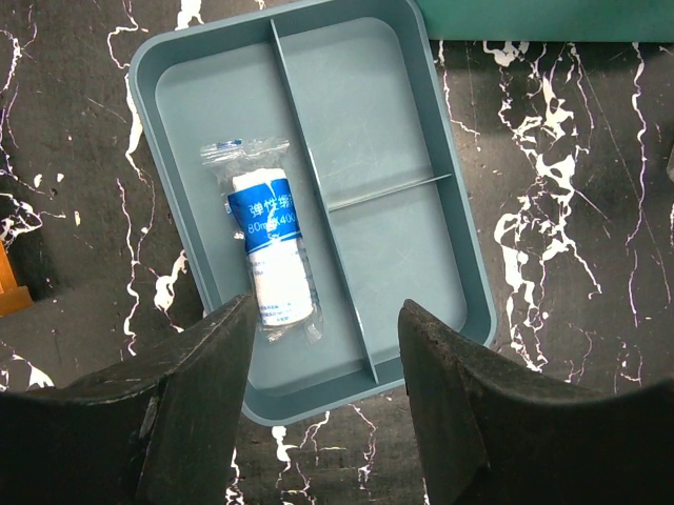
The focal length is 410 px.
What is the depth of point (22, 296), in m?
0.213
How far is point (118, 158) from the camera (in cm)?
23.1
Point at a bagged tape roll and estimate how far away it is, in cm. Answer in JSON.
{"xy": [260, 189], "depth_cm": 21.6}
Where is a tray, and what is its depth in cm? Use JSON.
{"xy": [333, 76], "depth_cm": 24.1}
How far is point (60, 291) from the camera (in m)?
0.233
